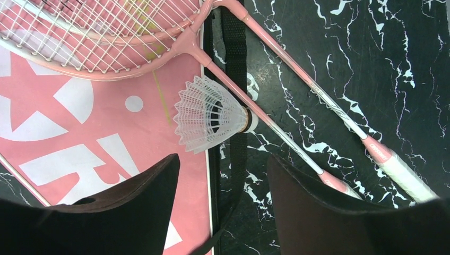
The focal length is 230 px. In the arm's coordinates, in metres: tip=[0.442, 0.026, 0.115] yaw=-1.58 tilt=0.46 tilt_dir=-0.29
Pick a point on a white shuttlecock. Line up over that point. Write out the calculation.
White shuttlecock: pixel (213, 117)
Going straight down, the gripper lands at: (212, 117)
Error right in the image ≈ 0.000 m
Error up in the image ≈ 0.001 m
Image right, in the arm's axes = (cos(yaw), sin(yaw)) = (cos(-1.58), sin(-1.58)) = (-0.009, -1.000)
Image up, in the arm's axes = (-sin(yaw), cos(yaw)) = (1.000, -0.009)
Move = error right · image right + error up · image up = 0.000 · (-0.009, -1.000) + 0.001 · (1.000, -0.009) = (0.001, 0.000) m
Goal = tip + move = (0.442, 0.026) + (0.001, 0.000) = (0.443, 0.026) m
Length of the move = √(0.001² + 0.000²) = 0.001 m
Lined up before the move (within 0.02 m)? 0.001 < 0.02, so yes
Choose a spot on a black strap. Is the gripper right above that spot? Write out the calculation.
Black strap: pixel (233, 26)
Going straight down, the gripper lands at: (212, 117)
Error right in the image ≈ 0.020 m
Error up in the image ≈ 0.079 m
Image right, in the arm's axes = (cos(yaw), sin(yaw)) = (cos(-1.58), sin(-1.58)) = (-0.009, -1.000)
Image up, in the arm's axes = (-sin(yaw), cos(yaw)) = (1.000, -0.009)
Move = error right · image right + error up · image up = 0.020 · (-0.009, -1.000) + 0.079 · (1.000, -0.009) = (0.079, -0.021) m
Goal = tip + move = (0.442, 0.026) + (0.079, -0.021) = (0.521, 0.005) m
Length of the move = √(0.079² + (-0.021)²) = 0.082 m
Lined up (within 0.02 m)? 0.082 ≥ 0.02, so no
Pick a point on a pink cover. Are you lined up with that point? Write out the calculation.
Pink cover: pixel (86, 130)
Going straight down, the gripper lands at: (212, 117)
Error right in the image ≈ -0.119 m
Error up in the image ≈ -0.009 m
Image right, in the arm's axes = (cos(yaw), sin(yaw)) = (cos(-1.58), sin(-1.58)) = (-0.009, -1.000)
Image up, in the arm's axes = (-sin(yaw), cos(yaw)) = (1.000, -0.009)
Move = error right · image right + error up · image up = -0.119 · (-0.009, -1.000) + (-0.009) · (1.000, -0.009) = (-0.008, 0.119) m
Goal = tip + move = (0.442, 0.026) + (-0.008, 0.119) = (0.434, 0.145) m
Length of the move = √((-0.008)² + 0.119²) = 0.119 m
Lined up (within 0.02 m)? 0.119 ≥ 0.02, so no
